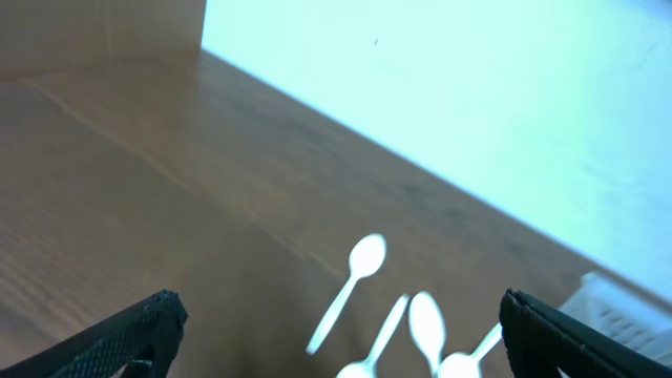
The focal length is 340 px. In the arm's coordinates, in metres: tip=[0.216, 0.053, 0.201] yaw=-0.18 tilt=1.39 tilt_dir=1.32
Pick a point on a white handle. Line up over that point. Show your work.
White handle: pixel (337, 306)
Going straight down, the gripper lands: below the picture
Error right in the picture ≈ 0.080 m
Error up in the picture ≈ 0.155 m
Picture right, in the arm's axes = (cos(yaw), sin(yaw)) = (cos(-0.18), sin(-0.18)) = (0.984, -0.179)
Picture up, in the arm's axes = (-sin(yaw), cos(yaw)) = (0.179, 0.984)
Move = error right · picture right + error up · picture up = 0.080 · (0.984, -0.179) + 0.155 · (0.179, 0.984) = (0.106, 0.138) m
Target = tip + move = (0.216, 0.053) + (0.106, 0.138) = (0.322, 0.191) m
Distance to move = √(0.106² + 0.138²) = 0.174 m
Lined up before the move (within 0.02 m)? 0.174 ≥ 0.02, so no
